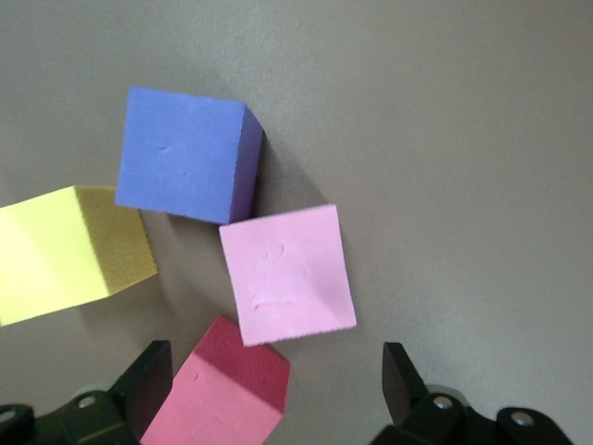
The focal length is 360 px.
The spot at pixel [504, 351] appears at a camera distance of 242 millimeters.
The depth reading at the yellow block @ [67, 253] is 182 millimeters.
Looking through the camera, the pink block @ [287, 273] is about 180 millimeters away.
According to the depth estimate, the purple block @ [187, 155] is 178 millimeters from the camera.
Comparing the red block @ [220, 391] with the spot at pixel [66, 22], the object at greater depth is the spot at pixel [66, 22].
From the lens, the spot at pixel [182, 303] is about 245 millimeters away.
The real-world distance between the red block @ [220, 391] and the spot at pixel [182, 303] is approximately 77 millimeters.
